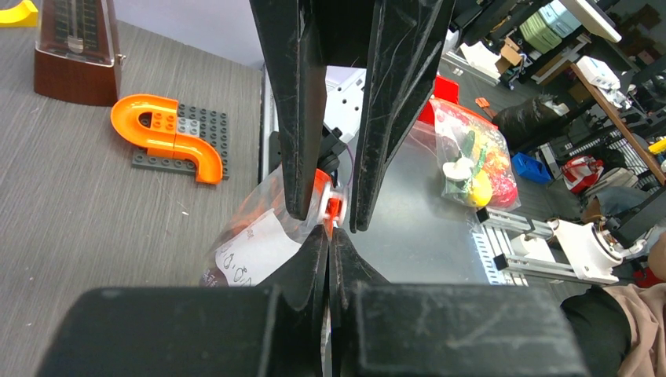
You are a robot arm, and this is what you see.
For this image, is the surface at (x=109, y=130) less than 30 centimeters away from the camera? No
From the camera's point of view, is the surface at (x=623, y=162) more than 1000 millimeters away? Yes
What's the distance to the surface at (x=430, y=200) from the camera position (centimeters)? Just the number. 73.0
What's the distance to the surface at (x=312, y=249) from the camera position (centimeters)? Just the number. 11.0
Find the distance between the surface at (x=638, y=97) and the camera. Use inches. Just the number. 109.4
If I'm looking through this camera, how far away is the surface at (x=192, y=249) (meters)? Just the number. 0.429
